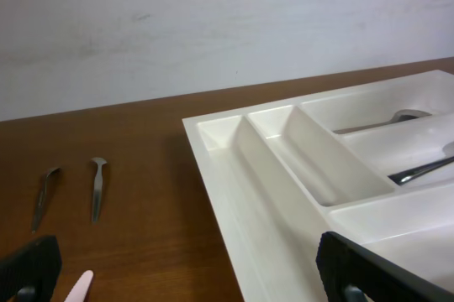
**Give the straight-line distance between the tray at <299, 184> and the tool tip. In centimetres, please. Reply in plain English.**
The gap from the gripper tips to the tray is around 20.6 centimetres.

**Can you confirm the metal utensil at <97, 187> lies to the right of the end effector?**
no

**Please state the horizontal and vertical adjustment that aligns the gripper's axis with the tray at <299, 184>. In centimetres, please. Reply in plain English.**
To center the tray at <299, 184> on the tool axis, the gripper moves 10.8 centimetres right and 7.6 centimetres down.

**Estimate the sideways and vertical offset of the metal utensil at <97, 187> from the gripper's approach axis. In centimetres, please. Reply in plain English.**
To line the gripper up with the metal utensil at <97, 187> in its own frame, it should move 12.9 centimetres left and 13.8 centimetres down.

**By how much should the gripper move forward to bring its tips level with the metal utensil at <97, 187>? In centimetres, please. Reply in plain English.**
For the fingertips to be even with the metal utensil at <97, 187>, the arm must advance 24.5 centimetres.

